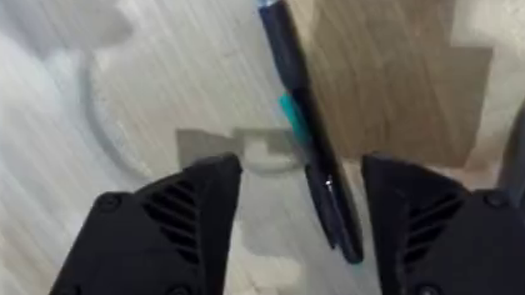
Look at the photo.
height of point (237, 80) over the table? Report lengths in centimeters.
0.0 cm
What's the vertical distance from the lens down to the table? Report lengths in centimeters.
18.1 cm
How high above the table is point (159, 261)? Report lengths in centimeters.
11.0 cm
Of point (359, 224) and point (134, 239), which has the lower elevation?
point (359, 224)
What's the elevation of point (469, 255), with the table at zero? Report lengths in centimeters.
10.2 cm
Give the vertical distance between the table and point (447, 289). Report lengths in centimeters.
11.2 cm
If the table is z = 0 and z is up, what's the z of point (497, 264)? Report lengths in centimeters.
10.4 cm
